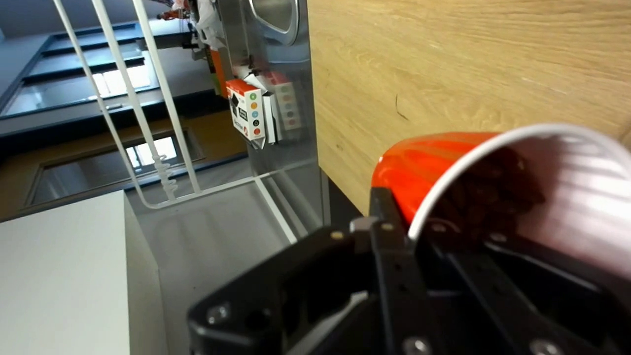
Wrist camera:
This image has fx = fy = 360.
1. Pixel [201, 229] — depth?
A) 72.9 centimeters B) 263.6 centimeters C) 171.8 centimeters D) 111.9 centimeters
C
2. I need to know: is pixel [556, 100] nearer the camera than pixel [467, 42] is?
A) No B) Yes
B
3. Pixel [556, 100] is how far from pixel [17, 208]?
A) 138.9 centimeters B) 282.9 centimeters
B
